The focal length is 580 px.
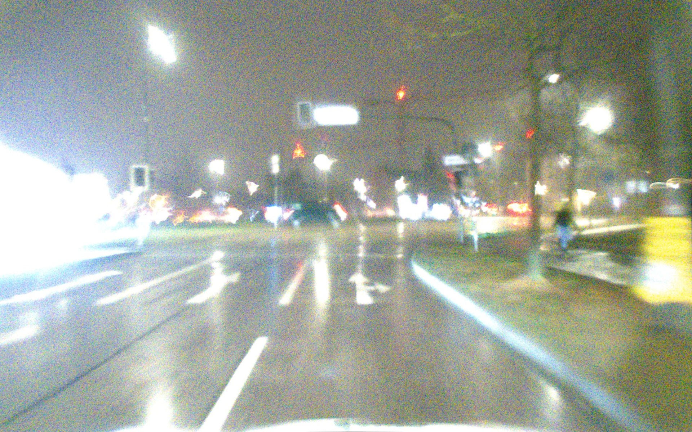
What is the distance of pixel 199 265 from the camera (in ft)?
52.8

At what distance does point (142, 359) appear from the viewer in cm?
616

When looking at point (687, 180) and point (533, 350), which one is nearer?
point (687, 180)

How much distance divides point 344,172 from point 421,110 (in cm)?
435

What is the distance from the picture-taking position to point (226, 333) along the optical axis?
24.6 ft

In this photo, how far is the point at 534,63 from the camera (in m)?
10.2

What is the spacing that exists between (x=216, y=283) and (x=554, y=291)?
7059 mm

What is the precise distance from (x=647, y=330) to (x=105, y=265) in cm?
1458

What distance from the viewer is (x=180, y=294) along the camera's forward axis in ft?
35.6

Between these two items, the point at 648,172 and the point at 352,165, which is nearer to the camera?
the point at 352,165

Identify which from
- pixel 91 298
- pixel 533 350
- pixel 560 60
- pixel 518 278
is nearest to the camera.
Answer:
pixel 533 350

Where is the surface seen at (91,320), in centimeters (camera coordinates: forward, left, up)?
(826, 370, -146)

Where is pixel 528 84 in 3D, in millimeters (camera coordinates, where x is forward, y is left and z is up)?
(10960, -3333, 2297)

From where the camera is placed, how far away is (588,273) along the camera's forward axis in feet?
41.0

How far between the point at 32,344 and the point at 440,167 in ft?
69.5

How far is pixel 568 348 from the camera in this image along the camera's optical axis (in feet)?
20.0

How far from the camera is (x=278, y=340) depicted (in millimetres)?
7006

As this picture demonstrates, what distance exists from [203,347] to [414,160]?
20.4 m

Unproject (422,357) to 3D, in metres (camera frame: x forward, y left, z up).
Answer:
(6.32, -0.77, -1.50)

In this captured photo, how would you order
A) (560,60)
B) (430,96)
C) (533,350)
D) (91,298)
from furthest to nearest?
(430,96) > (91,298) > (560,60) > (533,350)

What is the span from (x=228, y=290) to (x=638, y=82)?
10.2 metres

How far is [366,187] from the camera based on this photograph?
26.4 metres

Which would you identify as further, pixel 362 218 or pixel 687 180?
pixel 362 218
